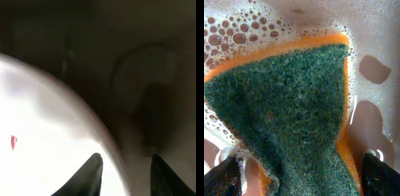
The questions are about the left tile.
Looking at the image, does the tray at [12, 114] sit to the right of the end effector?
Answer: no
From the wrist cam's point of view, where is the plate at [18, 125] relative to the gripper's aim, horizontally and vertically?
Answer: 6.8 cm to the left / 0.8 cm up
Estimate how much forward motion is left before the fingertips draw even with the tray at [12, 114].
Answer: 2.4 cm
